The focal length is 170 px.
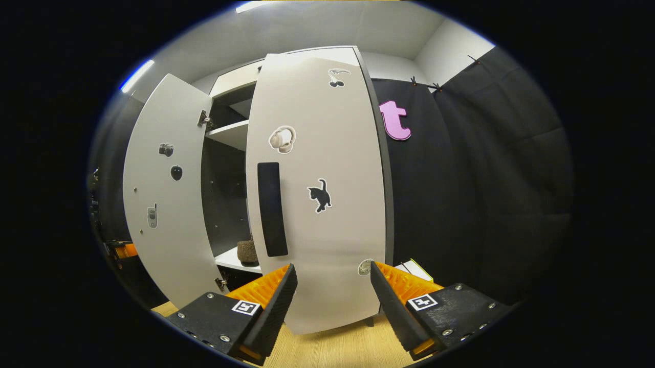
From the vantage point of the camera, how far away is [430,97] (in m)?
0.801

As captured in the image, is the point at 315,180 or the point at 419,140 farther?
the point at 419,140

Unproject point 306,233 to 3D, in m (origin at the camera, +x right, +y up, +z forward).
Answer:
(-0.036, -0.086, 0.261)

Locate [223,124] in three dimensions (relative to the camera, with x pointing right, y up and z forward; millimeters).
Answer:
(-391, 268, 475)

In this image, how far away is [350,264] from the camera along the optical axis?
0.269 metres

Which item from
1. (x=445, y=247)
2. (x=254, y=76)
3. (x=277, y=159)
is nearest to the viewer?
(x=277, y=159)

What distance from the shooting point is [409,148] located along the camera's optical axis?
0.745 metres

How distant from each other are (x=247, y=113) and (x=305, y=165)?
0.562 meters

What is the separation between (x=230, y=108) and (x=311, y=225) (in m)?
0.619

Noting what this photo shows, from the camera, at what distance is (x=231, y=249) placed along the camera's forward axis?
0.480m

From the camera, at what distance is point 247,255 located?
0.373 meters

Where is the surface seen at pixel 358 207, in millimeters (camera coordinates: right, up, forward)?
(50, -38, 271)

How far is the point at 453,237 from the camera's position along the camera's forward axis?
0.700 m

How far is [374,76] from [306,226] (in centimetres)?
121.1

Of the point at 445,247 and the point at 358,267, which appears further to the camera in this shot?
the point at 445,247

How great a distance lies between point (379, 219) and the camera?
0.900ft

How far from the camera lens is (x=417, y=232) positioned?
28.43 inches

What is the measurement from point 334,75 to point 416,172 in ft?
2.154

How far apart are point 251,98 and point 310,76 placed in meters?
0.340

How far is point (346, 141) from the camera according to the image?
0.270 metres

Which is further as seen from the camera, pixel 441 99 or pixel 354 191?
pixel 441 99

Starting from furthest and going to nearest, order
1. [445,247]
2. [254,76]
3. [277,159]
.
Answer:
[445,247] > [254,76] > [277,159]

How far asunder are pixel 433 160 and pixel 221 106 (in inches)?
40.24
